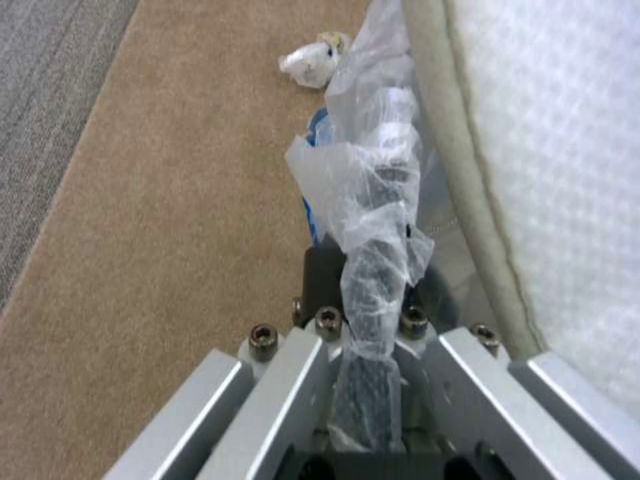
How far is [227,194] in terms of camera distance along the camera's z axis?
50.1cm

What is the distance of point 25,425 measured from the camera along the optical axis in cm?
35.3

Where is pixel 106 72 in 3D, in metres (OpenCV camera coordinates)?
(-0.373, -0.221, 0.560)

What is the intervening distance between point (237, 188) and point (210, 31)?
0.292 m

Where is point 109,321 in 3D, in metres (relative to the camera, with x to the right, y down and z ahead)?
(-0.266, 0.075, 0.406)

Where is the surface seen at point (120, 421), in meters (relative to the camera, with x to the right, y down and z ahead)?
(-0.229, 0.154, 0.368)

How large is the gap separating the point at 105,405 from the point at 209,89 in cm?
40.3

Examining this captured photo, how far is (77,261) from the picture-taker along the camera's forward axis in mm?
428

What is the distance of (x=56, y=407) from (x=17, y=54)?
18.66 inches

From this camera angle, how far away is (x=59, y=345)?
0.387 metres

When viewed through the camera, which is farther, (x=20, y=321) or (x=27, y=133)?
(x=27, y=133)

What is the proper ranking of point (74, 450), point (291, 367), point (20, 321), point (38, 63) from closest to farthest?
point (291, 367)
point (74, 450)
point (20, 321)
point (38, 63)

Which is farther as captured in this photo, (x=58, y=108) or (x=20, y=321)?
(x=58, y=108)

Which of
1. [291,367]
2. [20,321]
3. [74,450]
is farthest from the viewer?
[20,321]

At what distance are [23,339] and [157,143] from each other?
26.4 cm

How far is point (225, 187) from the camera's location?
505 millimetres

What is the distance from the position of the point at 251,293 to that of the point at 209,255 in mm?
75

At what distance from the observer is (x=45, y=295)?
1.331 feet

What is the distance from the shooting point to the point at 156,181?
1.611 feet

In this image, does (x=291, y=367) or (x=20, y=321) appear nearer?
(x=291, y=367)

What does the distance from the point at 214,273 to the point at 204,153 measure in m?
0.163

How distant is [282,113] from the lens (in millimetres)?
581

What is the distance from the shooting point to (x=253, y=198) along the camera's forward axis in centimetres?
50.6
